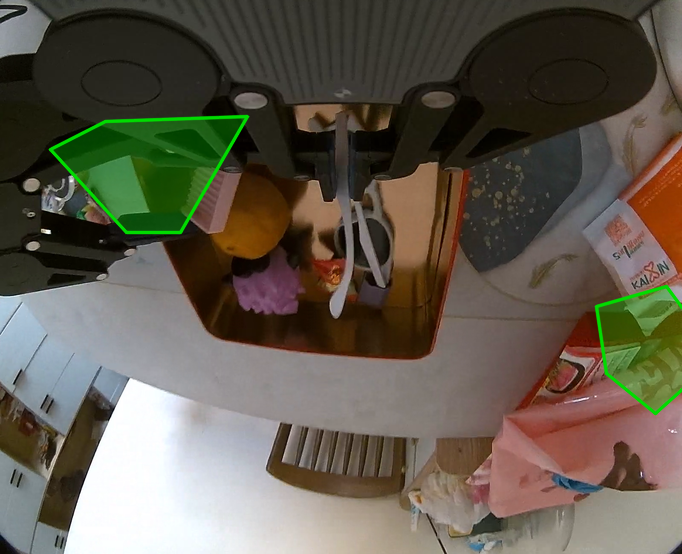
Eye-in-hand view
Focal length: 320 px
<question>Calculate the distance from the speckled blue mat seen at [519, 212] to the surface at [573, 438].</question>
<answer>167 millimeters</answer>
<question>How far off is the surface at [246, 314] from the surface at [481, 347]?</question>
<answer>234 millimeters</answer>
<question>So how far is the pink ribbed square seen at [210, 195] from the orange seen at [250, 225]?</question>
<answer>29 millimeters</answer>
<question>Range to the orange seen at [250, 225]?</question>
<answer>176 millimeters</answer>
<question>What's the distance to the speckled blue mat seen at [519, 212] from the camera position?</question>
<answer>203 millimeters</answer>
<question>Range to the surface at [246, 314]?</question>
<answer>265 millimeters</answer>
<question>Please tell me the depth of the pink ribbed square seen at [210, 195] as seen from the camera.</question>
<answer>162 millimeters</answer>
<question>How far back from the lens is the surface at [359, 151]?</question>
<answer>100 millimeters</answer>
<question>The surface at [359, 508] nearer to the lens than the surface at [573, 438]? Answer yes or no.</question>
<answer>No</answer>
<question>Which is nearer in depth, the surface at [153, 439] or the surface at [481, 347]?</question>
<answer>The surface at [481, 347]</answer>
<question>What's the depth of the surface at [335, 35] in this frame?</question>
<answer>41 millimeters</answer>
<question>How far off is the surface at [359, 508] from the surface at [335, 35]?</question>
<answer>1165 millimeters</answer>
